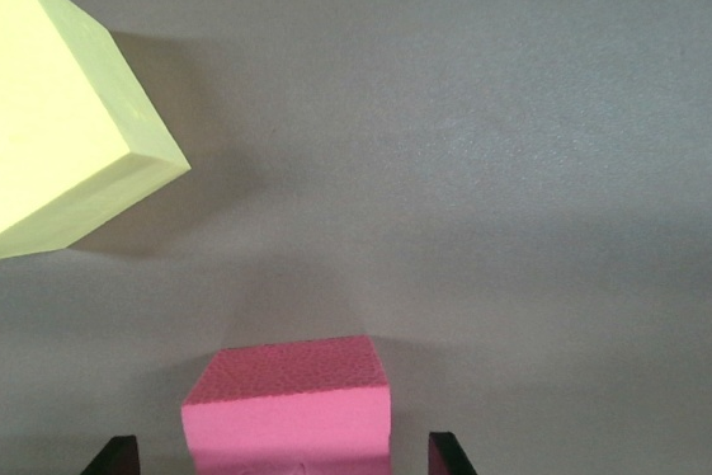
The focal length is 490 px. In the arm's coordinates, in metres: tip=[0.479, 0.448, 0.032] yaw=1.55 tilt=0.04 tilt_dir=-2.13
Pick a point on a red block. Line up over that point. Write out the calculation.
Red block: pixel (295, 454)
Where the gripper would land: (284, 442)
Gap right in the picture ≈ 0.006 m
Gap up in the picture ≈ 0.009 m (as if seen from straight overhead; perspective puts the point's pixel below the landing spot)
Picture right, in the arm's axes = (cos(yaw), sin(yaw)) = (cos(1.55), sin(1.55)) = (0.021, 1.000)
Picture up, in the arm's axes = (-sin(yaw), cos(yaw)) = (-1.000, 0.021)
Move = gap right * picture right + gap up * picture up = 0.006 * (0.021, 1.000) + 0.009 * (-1.000, 0.021) = (-0.009, 0.006) m
New position = tip + move = (0.479, 0.448) + (-0.009, 0.006) = (0.470, 0.454) m
Length of the move = sqrt((-0.009)^2 + 0.006^2) = 0.011 m
Already lined up (within 0.02 m)? 0.011 < 0.02, so yes
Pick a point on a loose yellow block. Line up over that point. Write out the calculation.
Loose yellow block: pixel (27, 114)
Where the gripper would land: (284, 442)
Gap right in the picture ≈ -0.061 m
Gap up in the picture ≈ 0.102 m
Picture right, in the arm's axes = (cos(yaw), sin(yaw)) = (cos(1.55), sin(1.55)) = (0.021, 1.000)
Picture up, in the arm's axes = (-sin(yaw), cos(yaw)) = (-1.000, 0.021)
Move = gap right * picture right + gap up * picture up = -0.061 * (0.021, 1.000) + 0.102 * (-1.000, 0.021) = (-0.103, -0.059) m
New position = tip + move = (0.479, 0.448) + (-0.103, -0.059) = (0.376, 0.389) m
Length of the move = sqrt((-0.103)^2 + (-0.059)^2) = 0.119 m
Already lined up (within 0.02 m)? 0.119 >= 0.02, so no
